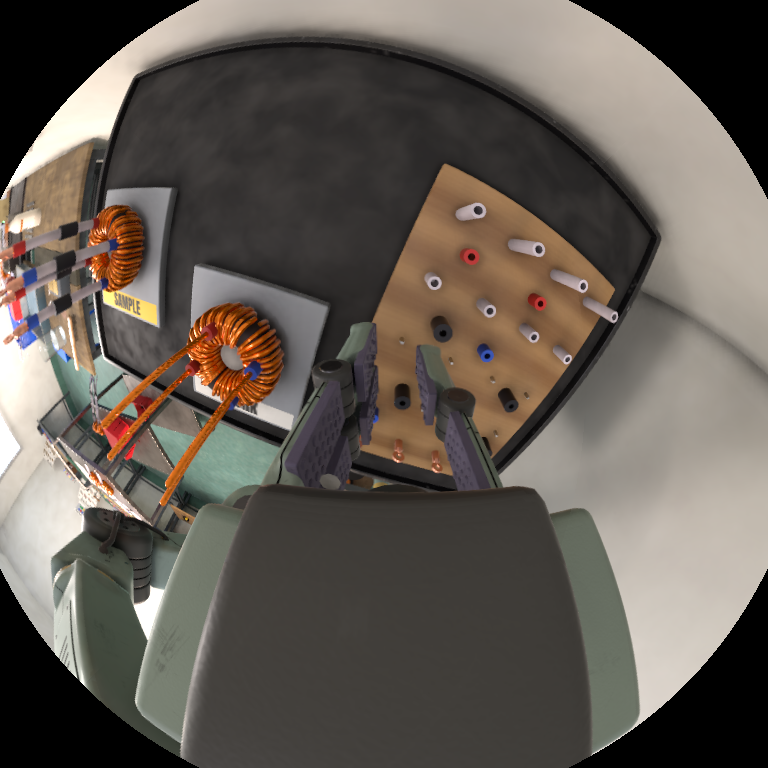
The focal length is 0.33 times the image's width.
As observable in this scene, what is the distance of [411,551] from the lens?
0.017m

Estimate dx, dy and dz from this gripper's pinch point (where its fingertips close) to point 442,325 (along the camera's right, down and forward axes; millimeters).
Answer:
(39, -41, 62)

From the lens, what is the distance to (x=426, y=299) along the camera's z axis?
8.09 inches

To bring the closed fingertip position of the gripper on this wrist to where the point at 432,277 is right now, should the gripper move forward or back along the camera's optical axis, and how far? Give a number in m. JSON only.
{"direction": "forward", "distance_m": 0.042}

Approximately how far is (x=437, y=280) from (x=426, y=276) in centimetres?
1.3

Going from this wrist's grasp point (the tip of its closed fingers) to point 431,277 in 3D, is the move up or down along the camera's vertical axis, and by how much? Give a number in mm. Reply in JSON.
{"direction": "up", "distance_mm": 73}

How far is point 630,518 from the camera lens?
240 mm

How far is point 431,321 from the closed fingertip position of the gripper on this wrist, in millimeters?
100

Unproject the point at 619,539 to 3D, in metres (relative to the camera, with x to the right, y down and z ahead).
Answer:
(0.395, 0.261, 0.241)

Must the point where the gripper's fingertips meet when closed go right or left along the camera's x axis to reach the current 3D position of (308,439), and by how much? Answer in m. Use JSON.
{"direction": "left", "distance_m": 0.026}

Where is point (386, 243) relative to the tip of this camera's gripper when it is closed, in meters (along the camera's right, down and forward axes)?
(-0.005, -0.110, 0.056)

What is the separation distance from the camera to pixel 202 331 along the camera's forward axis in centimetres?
17.0

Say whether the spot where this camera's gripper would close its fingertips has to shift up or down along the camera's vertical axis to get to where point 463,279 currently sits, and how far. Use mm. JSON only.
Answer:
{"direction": "up", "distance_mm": 81}

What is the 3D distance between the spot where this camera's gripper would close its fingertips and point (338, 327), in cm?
12.0

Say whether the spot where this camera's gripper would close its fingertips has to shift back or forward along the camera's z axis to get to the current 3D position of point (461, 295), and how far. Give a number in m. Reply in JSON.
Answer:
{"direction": "forward", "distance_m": 0.069}

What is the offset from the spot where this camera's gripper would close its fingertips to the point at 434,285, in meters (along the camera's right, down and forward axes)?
(0.032, -0.070, 0.051)

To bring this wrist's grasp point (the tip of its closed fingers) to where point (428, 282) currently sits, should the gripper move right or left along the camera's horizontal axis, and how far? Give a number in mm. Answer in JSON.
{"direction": "right", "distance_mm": 26}

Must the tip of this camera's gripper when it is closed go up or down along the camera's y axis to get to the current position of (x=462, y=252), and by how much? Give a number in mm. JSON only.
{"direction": "up", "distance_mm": 97}
